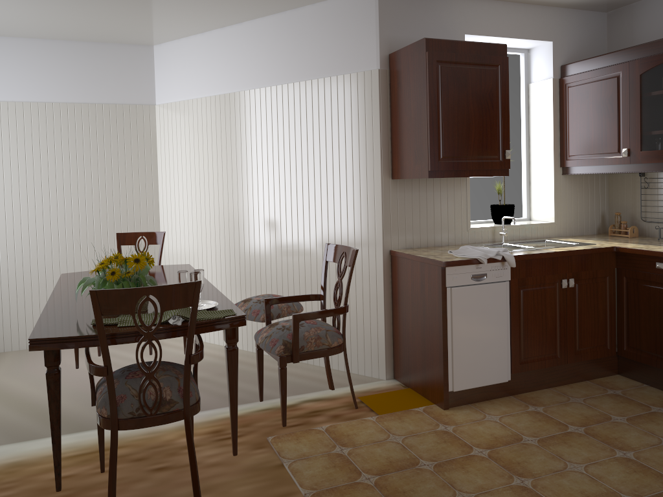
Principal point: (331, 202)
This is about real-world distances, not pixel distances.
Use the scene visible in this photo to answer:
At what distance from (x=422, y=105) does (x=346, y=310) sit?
1.29 metres

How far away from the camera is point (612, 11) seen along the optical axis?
4176 millimetres

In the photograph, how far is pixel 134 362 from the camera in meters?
4.13

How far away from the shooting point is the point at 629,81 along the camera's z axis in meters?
3.52

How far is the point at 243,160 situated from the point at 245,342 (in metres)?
1.38

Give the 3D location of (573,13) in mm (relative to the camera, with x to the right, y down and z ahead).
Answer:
(1733, -1359, 4102)

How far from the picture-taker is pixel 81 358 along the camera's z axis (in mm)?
4236

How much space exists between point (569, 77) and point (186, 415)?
3364 mm

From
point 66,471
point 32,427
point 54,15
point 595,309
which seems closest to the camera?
point 66,471

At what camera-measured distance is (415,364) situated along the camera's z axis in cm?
336

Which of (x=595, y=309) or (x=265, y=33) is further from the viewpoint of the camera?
(x=265, y=33)

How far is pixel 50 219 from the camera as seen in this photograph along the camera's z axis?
4.57m

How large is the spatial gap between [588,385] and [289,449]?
1.86 metres

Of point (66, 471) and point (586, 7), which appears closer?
point (66, 471)

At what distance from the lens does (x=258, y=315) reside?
3090mm

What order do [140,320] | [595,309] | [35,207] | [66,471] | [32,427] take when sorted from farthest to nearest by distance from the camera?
[35,207], [595,309], [32,427], [66,471], [140,320]

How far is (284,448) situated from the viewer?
2.70 meters

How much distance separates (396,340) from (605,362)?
1287 mm

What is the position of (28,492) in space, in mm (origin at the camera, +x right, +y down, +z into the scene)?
(-1261, 1206, 2385)

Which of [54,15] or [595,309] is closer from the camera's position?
[595,309]

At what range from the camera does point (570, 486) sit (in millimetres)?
2299

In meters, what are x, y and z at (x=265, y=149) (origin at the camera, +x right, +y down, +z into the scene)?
(-0.47, -0.39, 4.12)

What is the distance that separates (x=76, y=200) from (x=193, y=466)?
329 cm
